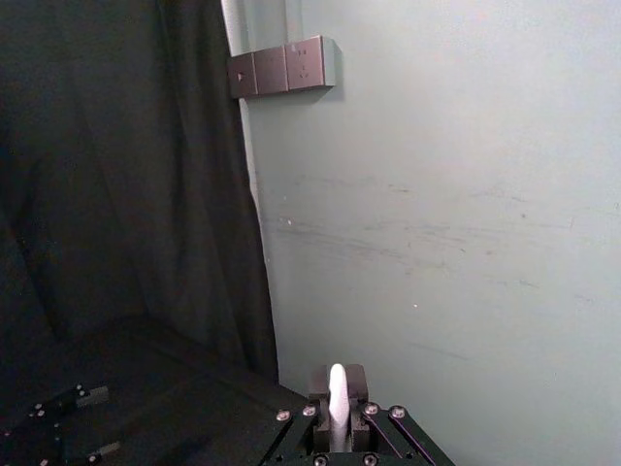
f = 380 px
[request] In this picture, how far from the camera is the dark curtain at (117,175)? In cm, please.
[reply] 82.4 centimeters
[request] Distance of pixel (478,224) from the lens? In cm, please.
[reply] 66.1 centimeters
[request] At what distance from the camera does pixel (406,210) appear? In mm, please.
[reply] 736 millimeters
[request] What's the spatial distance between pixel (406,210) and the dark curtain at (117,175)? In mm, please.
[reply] 613 millimeters
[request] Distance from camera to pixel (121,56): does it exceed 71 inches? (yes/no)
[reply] no
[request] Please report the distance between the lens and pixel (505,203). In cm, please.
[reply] 62.5 centimeters
